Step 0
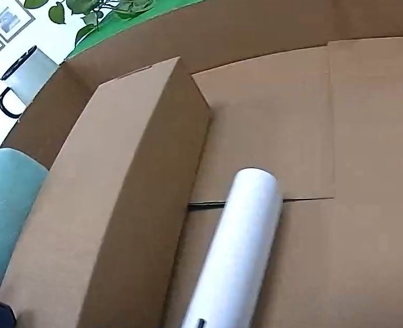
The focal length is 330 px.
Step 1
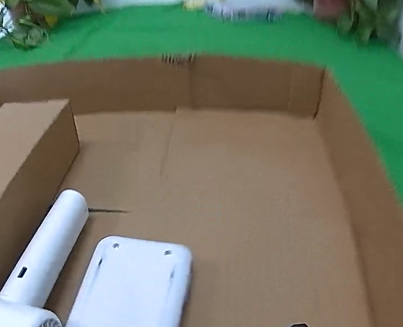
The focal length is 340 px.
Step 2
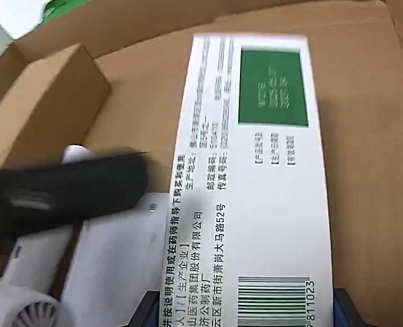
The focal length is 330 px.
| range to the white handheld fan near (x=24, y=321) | 0.14 m. |
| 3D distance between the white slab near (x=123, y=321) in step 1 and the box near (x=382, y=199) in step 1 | 0.20 m. |
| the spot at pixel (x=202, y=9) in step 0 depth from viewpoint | 0.29 m. |
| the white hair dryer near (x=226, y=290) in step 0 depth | 0.13 m. |
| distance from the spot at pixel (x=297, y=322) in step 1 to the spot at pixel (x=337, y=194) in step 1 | 0.14 m. |
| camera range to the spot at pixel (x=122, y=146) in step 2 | 0.26 m. |
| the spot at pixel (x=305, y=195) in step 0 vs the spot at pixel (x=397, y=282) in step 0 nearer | The spot at pixel (x=397, y=282) in step 0. |
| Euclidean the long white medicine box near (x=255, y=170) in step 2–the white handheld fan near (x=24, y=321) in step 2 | 0.14 m. |
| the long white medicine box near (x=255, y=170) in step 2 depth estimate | 0.13 m. |
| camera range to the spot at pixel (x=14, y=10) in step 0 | 1.14 m. |
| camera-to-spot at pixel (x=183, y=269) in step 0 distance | 0.18 m. |
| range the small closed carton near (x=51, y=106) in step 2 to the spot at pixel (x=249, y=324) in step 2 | 0.23 m. |
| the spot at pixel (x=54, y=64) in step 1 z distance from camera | 0.37 m. |
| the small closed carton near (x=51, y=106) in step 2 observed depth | 0.25 m. |
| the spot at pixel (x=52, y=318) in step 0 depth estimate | 0.12 m. |
